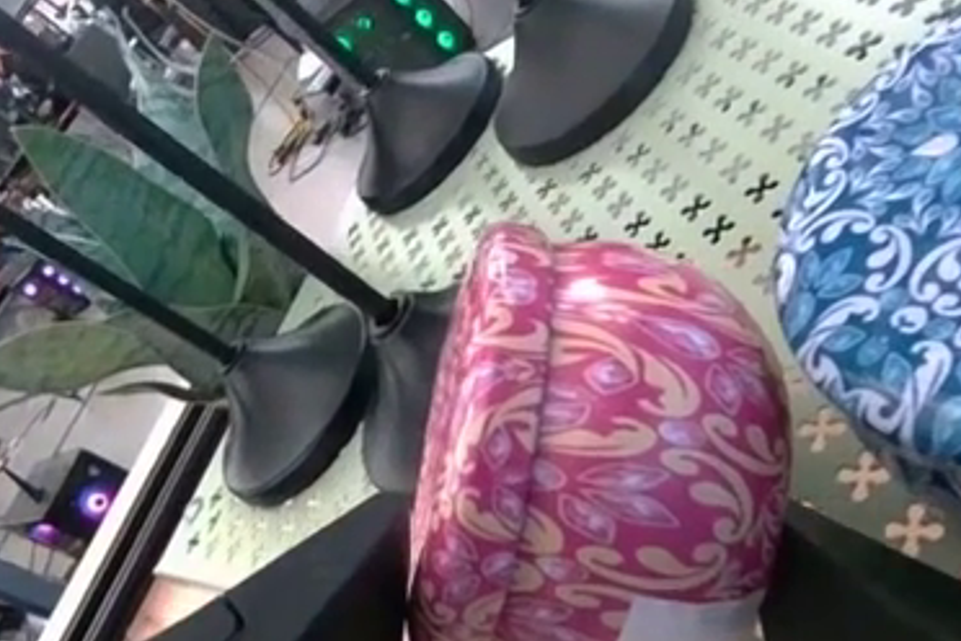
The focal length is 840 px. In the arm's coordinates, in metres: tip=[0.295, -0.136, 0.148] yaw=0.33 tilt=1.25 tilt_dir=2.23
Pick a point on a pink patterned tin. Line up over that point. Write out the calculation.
Pink patterned tin: at (592, 471)
Going straight down, the gripper lands at: (592, 530)
Offset right in the picture ≈ 0.016 m
Offset up in the picture ≈ -0.012 m (measured in the arm's xy plane; from this camera angle, the point appears above the landing spot)
Picture right, in the arm's axes = (cos(yaw), sin(yaw)) = (cos(0.33), sin(0.33)) = (0.946, 0.324)
Picture up, in the arm's axes = (-sin(yaw), cos(yaw)) = (-0.324, 0.946)
Move = offset right × picture right + offset up × picture up = 0.016 × (0.946, 0.324) + (-0.012) × (-0.324, 0.946) = (0.019, -0.006) m
Target = tip + move = (0.295, -0.136) + (0.019, -0.006) = (0.314, -0.142) m
Length of the move = √(0.019² + (-0.006)²) = 0.01992 m
Lined up before moving (within 0.02 m)? 0.01992 < 0.02, so yes
